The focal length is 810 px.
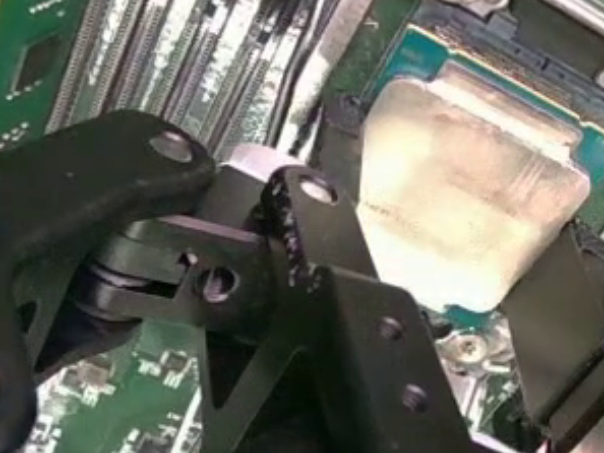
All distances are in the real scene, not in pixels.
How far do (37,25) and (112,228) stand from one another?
5.5 cm

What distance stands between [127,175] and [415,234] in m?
0.066

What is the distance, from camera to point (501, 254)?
0.491 ft

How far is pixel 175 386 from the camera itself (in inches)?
8.05

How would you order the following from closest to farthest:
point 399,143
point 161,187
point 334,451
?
point 334,451 → point 161,187 → point 399,143

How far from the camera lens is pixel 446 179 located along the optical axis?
143 millimetres

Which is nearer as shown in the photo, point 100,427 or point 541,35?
point 541,35

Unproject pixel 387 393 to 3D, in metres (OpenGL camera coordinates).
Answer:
(0.008, -0.016, -0.077)

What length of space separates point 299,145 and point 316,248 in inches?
2.46

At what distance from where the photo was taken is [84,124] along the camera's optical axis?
106mm

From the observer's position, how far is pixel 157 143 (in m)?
0.109

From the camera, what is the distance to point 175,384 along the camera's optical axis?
0.671 feet

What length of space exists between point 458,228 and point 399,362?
0.070m

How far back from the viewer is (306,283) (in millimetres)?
96

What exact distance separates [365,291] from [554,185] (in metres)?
0.063

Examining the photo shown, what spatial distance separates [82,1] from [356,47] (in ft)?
0.157

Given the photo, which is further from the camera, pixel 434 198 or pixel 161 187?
pixel 434 198

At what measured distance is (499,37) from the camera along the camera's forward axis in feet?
0.465

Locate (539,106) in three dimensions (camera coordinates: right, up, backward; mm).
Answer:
(42, 21, -140)

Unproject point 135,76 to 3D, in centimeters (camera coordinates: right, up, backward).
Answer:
(-3.1, 2.8, -15.7)

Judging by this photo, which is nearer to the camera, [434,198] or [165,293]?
[165,293]

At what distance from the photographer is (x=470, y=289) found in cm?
15.5

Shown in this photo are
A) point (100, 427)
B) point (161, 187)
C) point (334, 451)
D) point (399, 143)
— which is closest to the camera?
point (334, 451)
